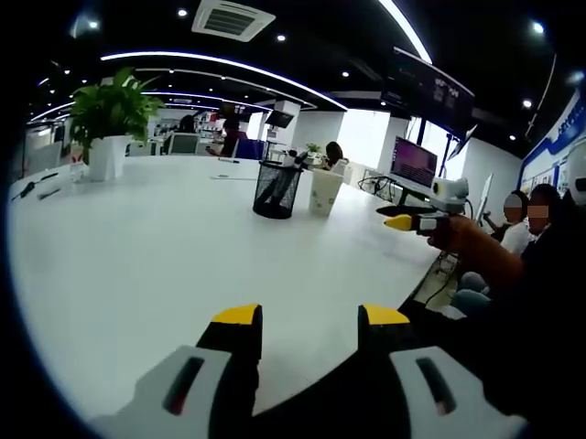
Measured from the camera, the closer of the laptop at column 414, row 163 and the spot at column 386, row 209 is the spot at column 386, row 209.
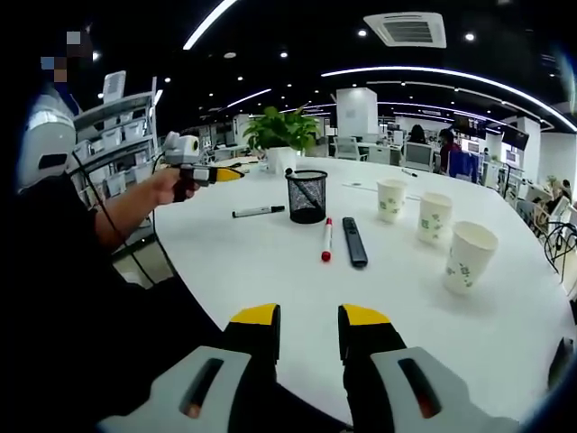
Measured from the camera, the closer of the red-capped whiteboard marker at column 326, row 240 and the white table at column 270, row 271 is the white table.
